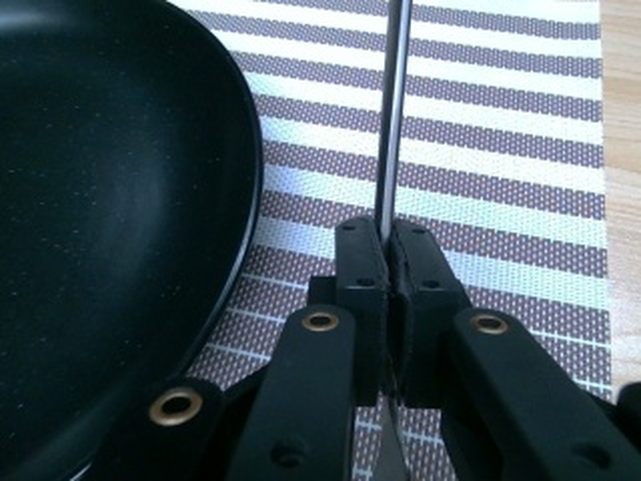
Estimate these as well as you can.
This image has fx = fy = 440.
Operator: Is point (385, 201) located more distant from the camera compared to point (621, 55)?
Robot: No
Operator: From this vantage point, how far off is point (473, 167)? (Unit: centimetres)
Robot: 16.3 cm
Operator: Give me the difference in range between point (59, 117) and point (111, 417), the first being farther. (Unit: centimetres)
Robot: 6.6 cm
Operator: depth check: point (323, 57) beyond point (17, 175)?
Robot: Yes
